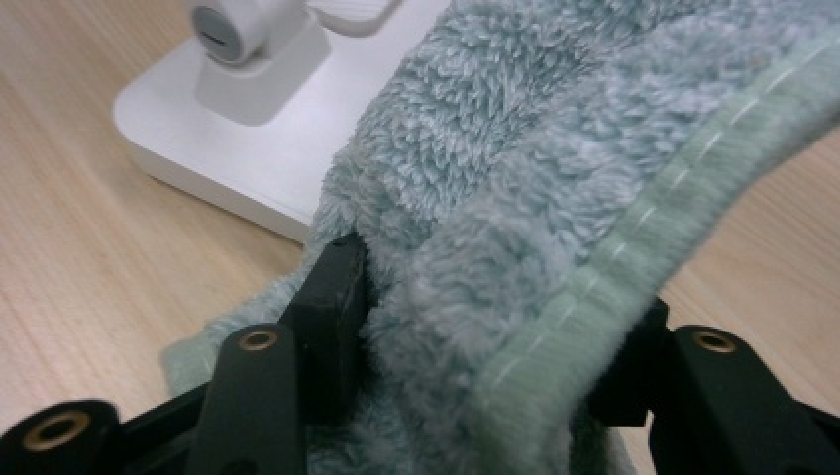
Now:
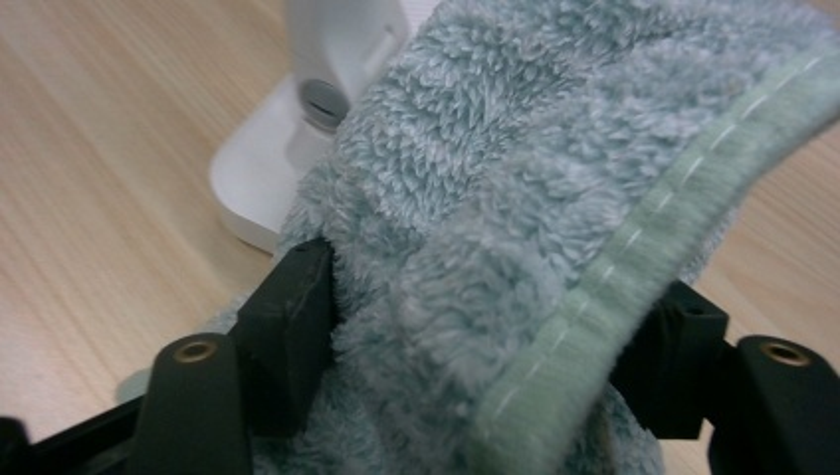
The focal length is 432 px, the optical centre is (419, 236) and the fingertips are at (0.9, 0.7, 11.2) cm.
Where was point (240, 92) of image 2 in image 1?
[159, 31]
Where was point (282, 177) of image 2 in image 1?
[191, 114]
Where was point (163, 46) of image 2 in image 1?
out of view
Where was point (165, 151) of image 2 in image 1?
[86, 95]
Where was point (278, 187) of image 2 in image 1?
[192, 125]
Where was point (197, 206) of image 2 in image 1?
[112, 146]
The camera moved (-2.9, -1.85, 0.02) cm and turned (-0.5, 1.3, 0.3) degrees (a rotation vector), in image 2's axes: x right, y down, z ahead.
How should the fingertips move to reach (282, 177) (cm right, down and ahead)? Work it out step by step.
Match in image 1: (191, 114)
Lens distortion: small
Corrected for the turn = (191, 114) rotated by (0.5, -1.3, -0.3) degrees = (177, 110)
Disparity in x = 177 − 282 = -105 px
Pixels from centre = 177 − 419 = -242 px
Depth = (focal length × move right − pixels from centre × move ahead) ÷ disparity = (432 × (-2.9) − (-242) × 0.02) ÷ (-105) = (-1252.8 − (-4.84)) ÷ (-105) = -1247.96 ÷ (-105) = 11.9 cm
Right of the camera = (x − centre x) × depth ÷ focal length = (282 − 419) × 11.9 ÷ 432 = -3.8 cm
Down from the camera = (y − centre y) × depth ÷ focal length = (177 − 236) × 11.9 ÷ 432 = -1.6 cm
Offset = (right, down, depth) − fingertips = (-3.8, -1.6, 11.9) − (0.9, 0.7, 11.2) = (-4.7, -2.3, 0.7) cm
Between the fingers? no
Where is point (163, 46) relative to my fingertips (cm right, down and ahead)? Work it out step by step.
Match in image 1: out of view, so can't triangulate
Depth ≈ 15.0 cm
Right of the camera ≈ -9.0 cm
Down from the camera ≈ -6.7 cm
Offset = (right, down, depth) − fingertips = (-9.0, -6.7, 15.0) − (0.9, 0.7, 11.2) = (-9.9, -7.4, 3.8) cm
Between the fingers? no
